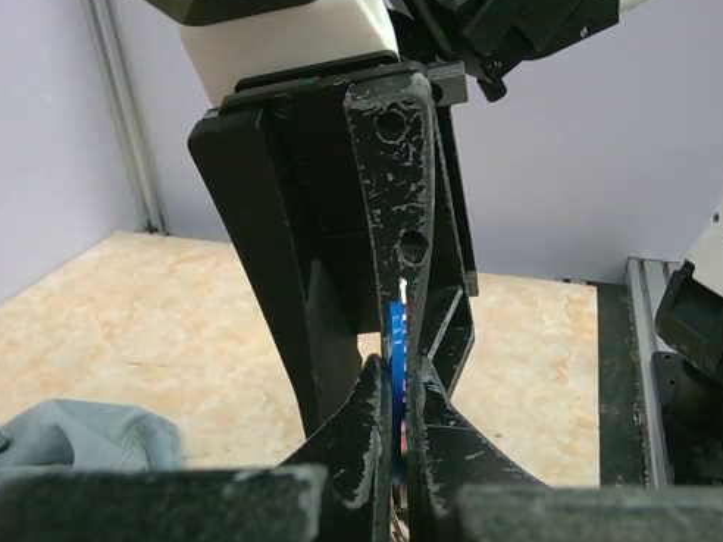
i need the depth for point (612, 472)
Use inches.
17.9 inches
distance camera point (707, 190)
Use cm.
67.4 centimetres
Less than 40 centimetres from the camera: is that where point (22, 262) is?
no
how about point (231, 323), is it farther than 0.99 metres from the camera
no
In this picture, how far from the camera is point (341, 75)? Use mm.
159 millimetres
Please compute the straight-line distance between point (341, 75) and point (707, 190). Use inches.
26.4 inches
